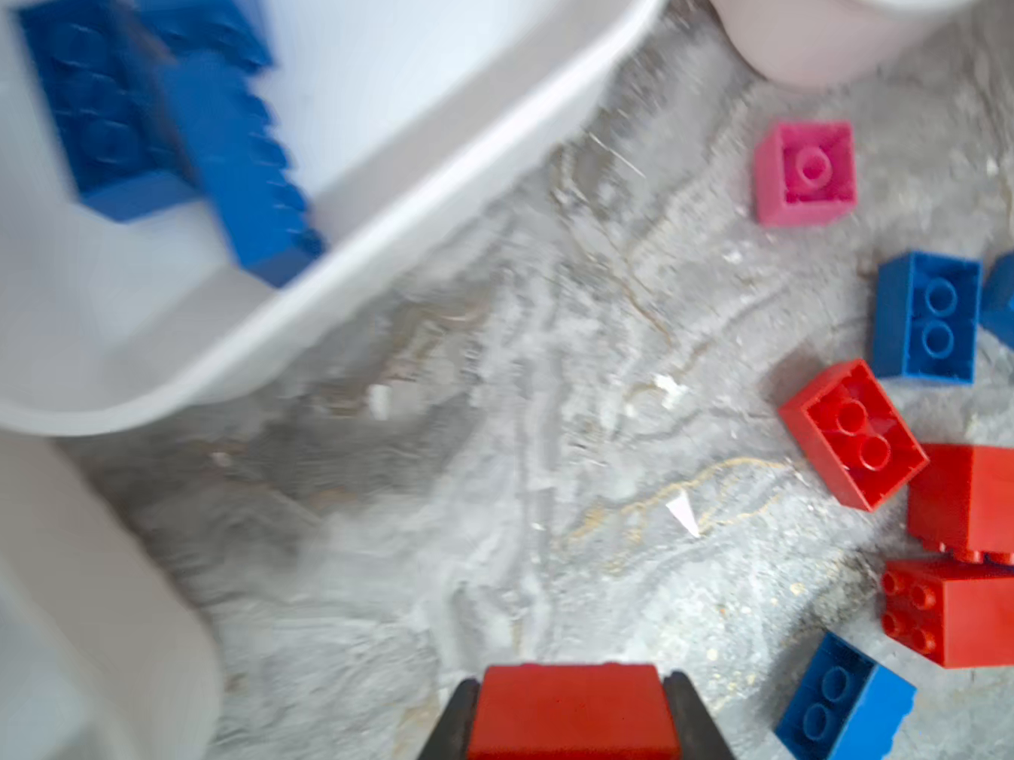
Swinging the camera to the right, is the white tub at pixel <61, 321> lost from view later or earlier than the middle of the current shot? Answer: earlier
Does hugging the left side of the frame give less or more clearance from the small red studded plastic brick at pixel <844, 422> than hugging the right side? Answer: more
